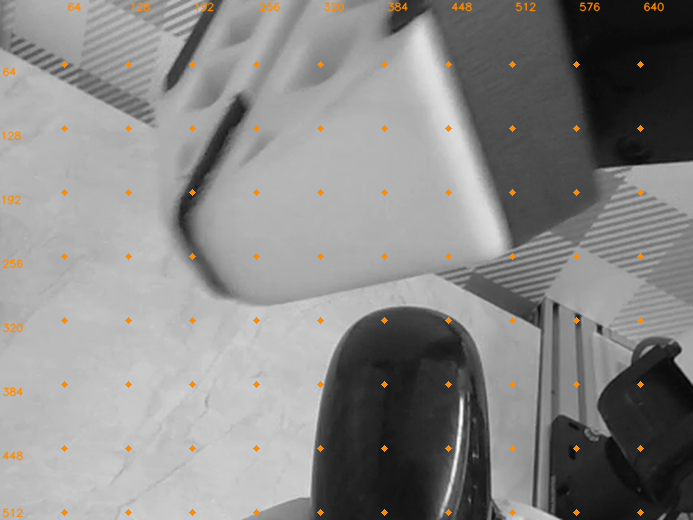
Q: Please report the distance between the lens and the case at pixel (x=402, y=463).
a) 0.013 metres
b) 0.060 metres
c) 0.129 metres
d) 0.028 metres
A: b)
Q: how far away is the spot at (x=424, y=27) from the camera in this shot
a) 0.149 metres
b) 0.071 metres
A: b)
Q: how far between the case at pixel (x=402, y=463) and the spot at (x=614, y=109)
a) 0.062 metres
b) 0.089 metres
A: b)
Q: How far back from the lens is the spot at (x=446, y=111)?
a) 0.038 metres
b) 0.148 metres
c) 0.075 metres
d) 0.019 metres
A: c)
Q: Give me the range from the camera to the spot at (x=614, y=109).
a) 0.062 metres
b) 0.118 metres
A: b)
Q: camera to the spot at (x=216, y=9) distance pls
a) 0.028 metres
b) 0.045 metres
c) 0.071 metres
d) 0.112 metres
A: d)
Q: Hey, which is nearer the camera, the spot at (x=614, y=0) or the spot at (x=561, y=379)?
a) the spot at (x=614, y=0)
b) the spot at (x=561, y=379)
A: a)
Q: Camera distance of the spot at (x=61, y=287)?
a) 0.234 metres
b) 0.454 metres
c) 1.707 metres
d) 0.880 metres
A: b)
